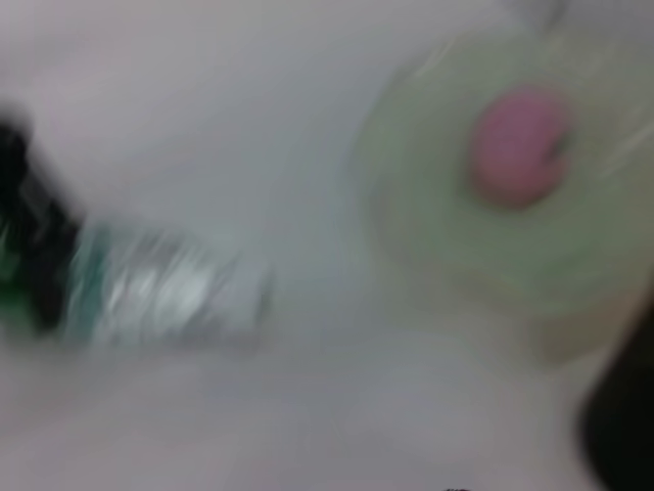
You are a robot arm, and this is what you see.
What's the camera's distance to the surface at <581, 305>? roughly 34 cm
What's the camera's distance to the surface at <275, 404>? roughly 31 cm
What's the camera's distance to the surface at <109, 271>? roughly 31 cm
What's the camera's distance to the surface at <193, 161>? roughly 42 cm
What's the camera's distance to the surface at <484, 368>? roughly 32 cm
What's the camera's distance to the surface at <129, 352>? roughly 33 cm
